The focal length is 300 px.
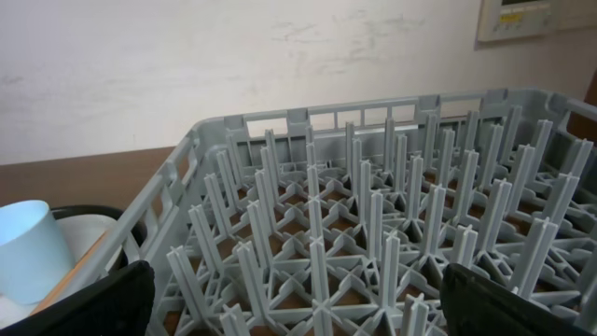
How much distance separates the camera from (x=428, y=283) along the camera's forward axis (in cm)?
29.4

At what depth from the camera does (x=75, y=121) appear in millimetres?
623

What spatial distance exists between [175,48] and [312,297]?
496mm

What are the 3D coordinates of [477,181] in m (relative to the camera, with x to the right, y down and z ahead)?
(0.249, 0.020, 0.413)

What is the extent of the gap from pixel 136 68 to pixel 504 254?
64.3cm

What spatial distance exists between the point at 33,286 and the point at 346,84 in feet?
1.791

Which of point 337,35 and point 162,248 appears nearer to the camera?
point 162,248

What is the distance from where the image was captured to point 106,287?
0.074 metres

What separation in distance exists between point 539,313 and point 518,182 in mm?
346

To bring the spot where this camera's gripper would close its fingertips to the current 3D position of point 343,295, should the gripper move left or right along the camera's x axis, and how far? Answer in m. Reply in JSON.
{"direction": "right", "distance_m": 0.047}

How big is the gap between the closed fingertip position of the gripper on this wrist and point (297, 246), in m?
0.259

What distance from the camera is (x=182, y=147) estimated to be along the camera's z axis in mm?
390

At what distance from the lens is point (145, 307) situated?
90 mm

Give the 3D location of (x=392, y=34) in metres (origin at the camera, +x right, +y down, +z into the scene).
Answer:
(0.175, -0.241, 0.546)

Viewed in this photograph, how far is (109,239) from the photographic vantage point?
24.1 centimetres

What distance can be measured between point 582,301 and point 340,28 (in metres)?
0.491

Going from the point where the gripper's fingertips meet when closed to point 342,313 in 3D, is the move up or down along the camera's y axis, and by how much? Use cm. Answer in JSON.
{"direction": "down", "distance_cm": 9.3}

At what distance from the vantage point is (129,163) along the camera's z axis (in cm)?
60.2

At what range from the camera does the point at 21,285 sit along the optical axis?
11.94 inches

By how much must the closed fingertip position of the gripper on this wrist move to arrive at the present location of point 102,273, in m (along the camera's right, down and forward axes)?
(-0.143, 0.043, 0.126)

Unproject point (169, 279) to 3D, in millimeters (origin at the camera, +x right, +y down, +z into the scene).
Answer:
(-130, 115, 309)

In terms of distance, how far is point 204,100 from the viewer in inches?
23.81

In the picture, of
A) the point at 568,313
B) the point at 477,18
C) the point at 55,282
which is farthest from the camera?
the point at 477,18

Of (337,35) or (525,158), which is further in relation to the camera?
(337,35)

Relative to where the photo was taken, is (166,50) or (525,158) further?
(166,50)

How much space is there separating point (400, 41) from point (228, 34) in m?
0.315

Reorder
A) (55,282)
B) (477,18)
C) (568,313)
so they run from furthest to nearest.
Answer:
(477,18), (55,282), (568,313)
